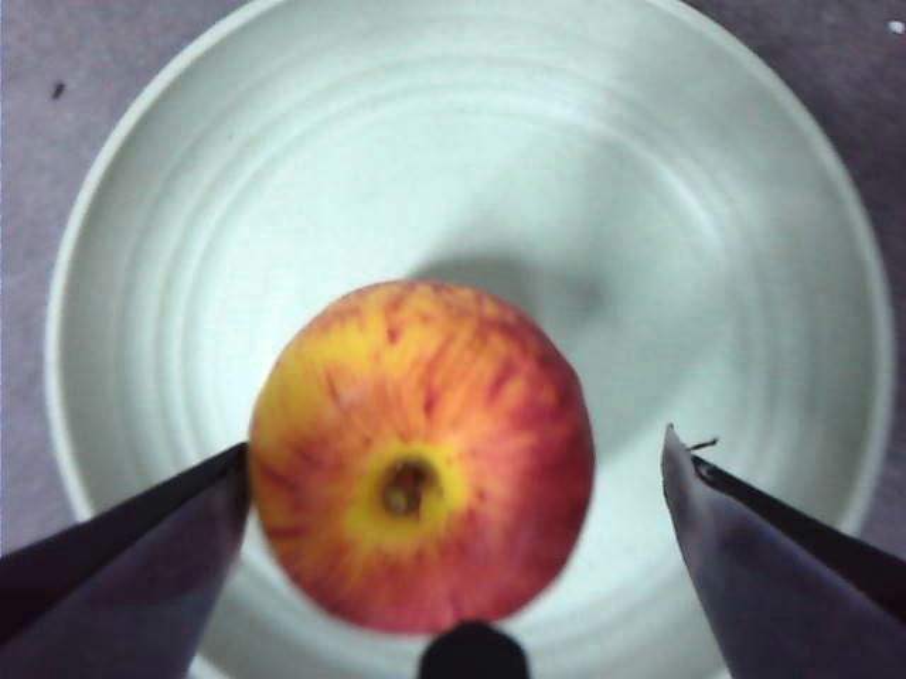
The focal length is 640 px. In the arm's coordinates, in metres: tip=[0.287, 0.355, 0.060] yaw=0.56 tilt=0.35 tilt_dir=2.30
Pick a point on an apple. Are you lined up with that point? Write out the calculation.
Apple: at (422, 451)
Spot straight below the gripper: (463, 460)
Error right in the picture ≈ -0.006 m
Error up in the picture ≈ 0.008 m
Picture right, in the arm's axes = (cos(yaw), sin(yaw)) = (cos(0.56), sin(0.56)) = (0.847, 0.531)
Picture up, in the arm's axes = (-sin(yaw), cos(yaw)) = (-0.531, 0.847)
Move = error right × picture right + error up × picture up = -0.006 × (0.847, 0.531) + 0.008 × (-0.531, 0.847) = (-0.009, 0.004) m
Target = tip + move = (0.287, 0.355) + (-0.009, 0.004) = (0.278, 0.359) m
Distance to move = √((-0.009)² + 0.004²) = 0.010 m
Lined up (within 0.02 m)? 0.010 < 0.02, so yes
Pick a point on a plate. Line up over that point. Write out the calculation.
Plate: at (599, 163)
Spot straight below the gripper: (463, 460)
Error right in the picture ≈ 0.032 m
Error up in the picture ≈ 0.071 m
Picture right, in the arm's axes = (cos(yaw), sin(yaw)) = (cos(0.56), sin(0.56)) = (0.847, 0.531)
Picture up, in the arm's axes = (-sin(yaw), cos(yaw)) = (-0.531, 0.847)
Move = error right × picture right + error up × picture up = 0.032 × (0.847, 0.531) + 0.071 × (-0.531, 0.847) = (-0.011, 0.077) m
Target = tip + move = (0.287, 0.355) + (-0.011, 0.077) = (0.276, 0.432) m
Distance to move = √((-0.011)² + 0.077²) = 0.078 m
Already lined up (within 0.02 m)? 0.078 ≥ 0.02, so no
